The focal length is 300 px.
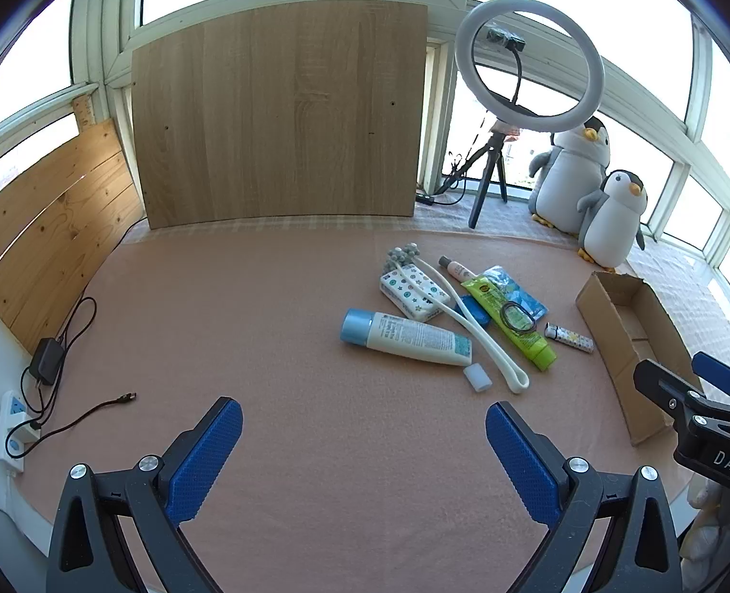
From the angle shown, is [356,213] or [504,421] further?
[356,213]

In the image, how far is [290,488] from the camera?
211 millimetres

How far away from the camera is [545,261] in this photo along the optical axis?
0.461 metres

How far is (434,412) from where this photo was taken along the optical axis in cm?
27.0

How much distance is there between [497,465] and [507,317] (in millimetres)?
180

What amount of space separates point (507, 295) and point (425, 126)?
374mm

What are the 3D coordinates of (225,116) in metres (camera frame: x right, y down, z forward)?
(-0.240, -0.317, 0.400)

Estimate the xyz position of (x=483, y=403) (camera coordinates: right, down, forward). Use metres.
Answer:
(0.124, 0.110, 0.276)

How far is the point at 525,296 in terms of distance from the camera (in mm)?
385

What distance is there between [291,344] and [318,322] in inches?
1.70

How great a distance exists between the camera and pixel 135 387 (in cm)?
26.1

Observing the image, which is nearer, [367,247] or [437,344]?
[437,344]

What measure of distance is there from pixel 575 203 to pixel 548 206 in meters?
0.066

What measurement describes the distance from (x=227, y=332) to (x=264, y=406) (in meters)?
0.113

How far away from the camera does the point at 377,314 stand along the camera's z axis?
12.63 inches

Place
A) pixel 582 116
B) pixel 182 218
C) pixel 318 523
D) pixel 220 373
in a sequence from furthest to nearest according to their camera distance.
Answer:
pixel 182 218
pixel 582 116
pixel 220 373
pixel 318 523

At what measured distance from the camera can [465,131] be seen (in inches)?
21.30

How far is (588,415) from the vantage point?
0.256 metres

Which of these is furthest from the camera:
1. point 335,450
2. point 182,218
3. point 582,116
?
point 182,218

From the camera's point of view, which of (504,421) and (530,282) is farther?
(530,282)

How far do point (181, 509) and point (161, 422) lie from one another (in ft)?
0.849

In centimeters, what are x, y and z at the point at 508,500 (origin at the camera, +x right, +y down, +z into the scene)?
(13.4, 18.6, 20.0)

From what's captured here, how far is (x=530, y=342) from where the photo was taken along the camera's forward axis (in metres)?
0.306
